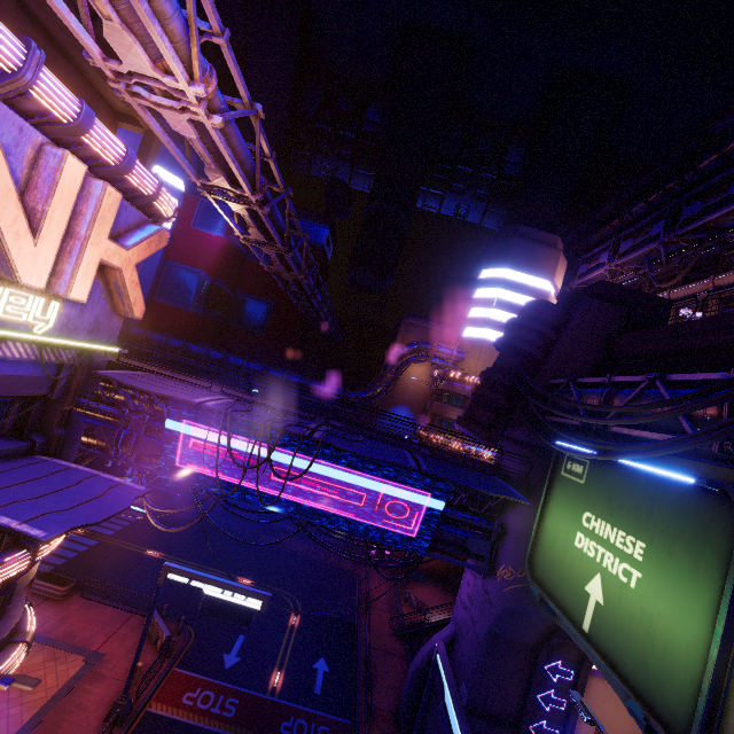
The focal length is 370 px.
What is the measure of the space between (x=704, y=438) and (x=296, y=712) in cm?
2409

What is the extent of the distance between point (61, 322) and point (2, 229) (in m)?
3.51

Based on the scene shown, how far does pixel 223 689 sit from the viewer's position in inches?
798

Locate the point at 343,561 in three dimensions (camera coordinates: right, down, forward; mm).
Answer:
(-2456, 20310, 38344)

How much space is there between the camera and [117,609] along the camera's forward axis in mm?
23375

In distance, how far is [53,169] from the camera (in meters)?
8.67

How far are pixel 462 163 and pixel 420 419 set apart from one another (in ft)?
154

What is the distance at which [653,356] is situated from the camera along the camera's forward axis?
1653cm

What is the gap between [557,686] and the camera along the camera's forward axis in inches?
695

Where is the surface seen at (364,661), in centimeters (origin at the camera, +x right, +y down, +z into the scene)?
(-20, 2024, 2525)

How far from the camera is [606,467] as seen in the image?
12156 millimetres

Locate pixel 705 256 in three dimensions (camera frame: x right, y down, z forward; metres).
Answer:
(34.57, -11.29, 37.44)

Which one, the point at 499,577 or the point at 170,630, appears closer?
the point at 499,577

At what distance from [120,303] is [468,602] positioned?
73.5ft

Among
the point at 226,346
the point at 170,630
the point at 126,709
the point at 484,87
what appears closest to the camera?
the point at 126,709

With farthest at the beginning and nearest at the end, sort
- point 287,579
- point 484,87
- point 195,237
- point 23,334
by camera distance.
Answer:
point 484,87 > point 195,237 > point 287,579 > point 23,334

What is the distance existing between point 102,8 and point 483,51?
66.0 metres

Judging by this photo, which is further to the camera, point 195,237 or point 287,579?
point 195,237

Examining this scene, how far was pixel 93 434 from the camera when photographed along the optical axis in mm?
19266

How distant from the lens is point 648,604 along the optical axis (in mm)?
9258

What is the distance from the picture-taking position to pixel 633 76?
52.3m

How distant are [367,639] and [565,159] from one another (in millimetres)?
70997

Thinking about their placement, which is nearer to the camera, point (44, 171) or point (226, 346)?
point (44, 171)
